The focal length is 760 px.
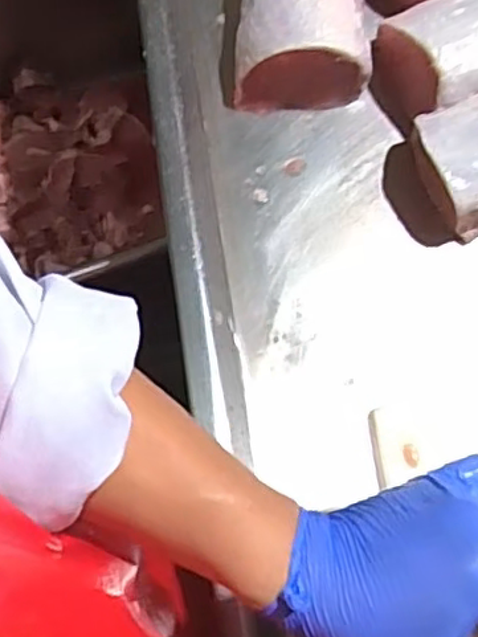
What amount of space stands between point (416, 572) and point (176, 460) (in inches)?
4.32

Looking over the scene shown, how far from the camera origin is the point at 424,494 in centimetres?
34.2

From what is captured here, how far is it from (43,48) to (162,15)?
847mm

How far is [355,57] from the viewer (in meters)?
0.635

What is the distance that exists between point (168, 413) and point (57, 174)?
106.7cm

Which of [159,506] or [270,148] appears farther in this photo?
[270,148]

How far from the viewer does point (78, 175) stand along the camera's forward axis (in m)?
1.354

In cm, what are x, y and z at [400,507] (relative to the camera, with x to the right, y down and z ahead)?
(7.2, 8.5, 33.8)

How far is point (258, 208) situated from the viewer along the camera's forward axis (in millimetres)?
655

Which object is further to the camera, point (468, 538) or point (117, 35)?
point (117, 35)

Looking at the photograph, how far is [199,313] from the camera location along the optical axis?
0.602 m

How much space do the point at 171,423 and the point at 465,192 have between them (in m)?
0.352

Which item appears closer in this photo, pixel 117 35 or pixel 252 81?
pixel 252 81

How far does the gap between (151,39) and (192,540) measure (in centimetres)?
50.2

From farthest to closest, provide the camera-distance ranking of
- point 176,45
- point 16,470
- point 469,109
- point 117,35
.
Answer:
1. point 117,35
2. point 176,45
3. point 469,109
4. point 16,470

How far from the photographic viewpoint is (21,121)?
1415mm

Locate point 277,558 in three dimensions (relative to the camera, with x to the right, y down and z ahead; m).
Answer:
(0.016, 0.102, 0.320)

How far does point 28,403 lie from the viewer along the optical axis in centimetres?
30.6

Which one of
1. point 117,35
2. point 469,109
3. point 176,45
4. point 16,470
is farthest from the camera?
point 117,35

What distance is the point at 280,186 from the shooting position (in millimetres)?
662

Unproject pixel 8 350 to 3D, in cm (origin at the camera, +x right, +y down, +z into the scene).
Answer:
(-9.4, 1.3, 30.9)

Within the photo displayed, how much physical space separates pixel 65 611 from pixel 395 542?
13.8 cm

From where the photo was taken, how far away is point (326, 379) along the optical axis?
1.971 feet
